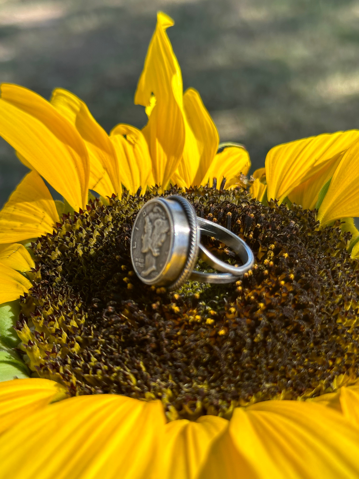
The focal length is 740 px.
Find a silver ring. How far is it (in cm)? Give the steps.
Location: (181, 245)
Edge pixels: (132, 231), (251, 267)
Size in the image = sqrt((251 - 132)^2 + (267 - 231)^2) = 124 px
True size ≈ 2.6 cm
Distance from the camera = focal length * true size / size in the image = 740 * 2.6 / 124 = 15.5 cm
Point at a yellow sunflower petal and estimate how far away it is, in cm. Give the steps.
Location: (164, 105)
Edge pixels: (159, 12), (164, 187)
Size in the image = sqrt((164 - 159)^2 + (187 - 12)^2) = 175 px
True size ≈ 4.6 cm
Distance from the camera = focal length * true size / size in the image = 740 * 4.6 / 175 = 19.5 cm
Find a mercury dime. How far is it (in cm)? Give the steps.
Location: (152, 241)
Edge pixels: (148, 283), (156, 199)
Size in the image = sqrt((156 - 148)^2 + (283 - 199)^2) = 84 px
True size ≈ 1.8 cm
Distance from the camera = focal length * true size / size in the image = 740 * 1.8 / 84 = 15.9 cm
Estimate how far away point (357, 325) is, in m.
0.156
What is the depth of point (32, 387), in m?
0.145
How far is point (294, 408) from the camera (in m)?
0.135
